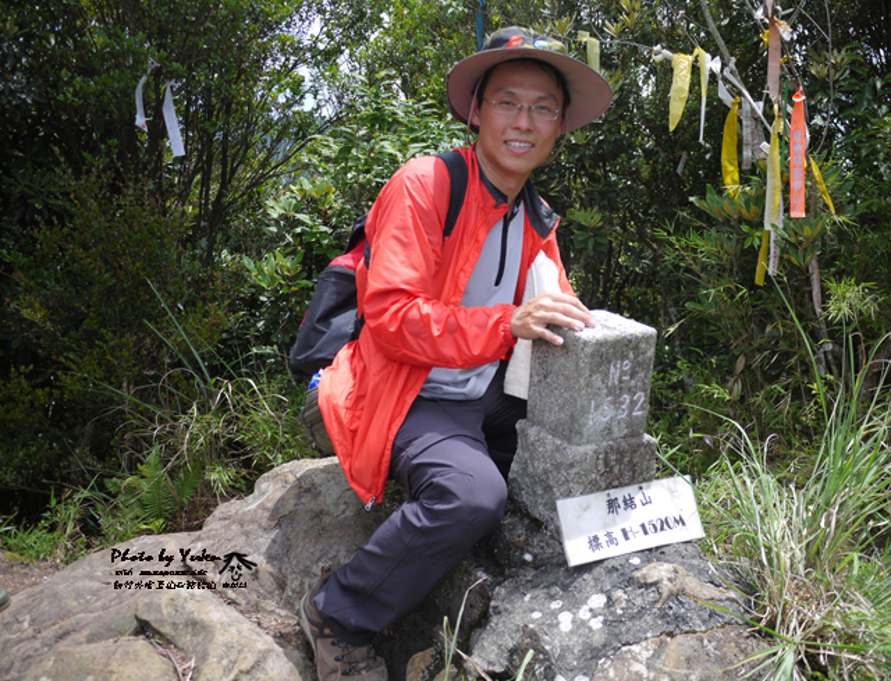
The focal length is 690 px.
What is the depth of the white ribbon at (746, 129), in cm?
315.0
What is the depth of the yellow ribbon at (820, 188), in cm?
285.4
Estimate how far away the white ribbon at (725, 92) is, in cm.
298.6
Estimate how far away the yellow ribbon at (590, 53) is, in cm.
288.1
